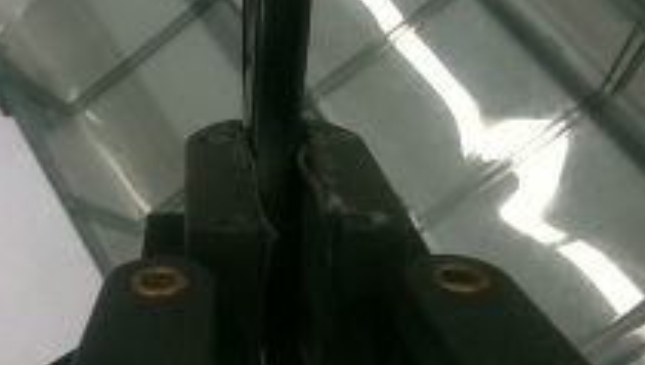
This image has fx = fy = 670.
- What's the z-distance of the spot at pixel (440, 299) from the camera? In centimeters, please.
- 7.5 centimeters.
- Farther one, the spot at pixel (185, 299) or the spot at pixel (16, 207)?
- The spot at pixel (16, 207).
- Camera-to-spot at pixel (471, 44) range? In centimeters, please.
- 19.4 centimeters.
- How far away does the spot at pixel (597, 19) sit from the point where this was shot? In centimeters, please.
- 18.9 centimeters.
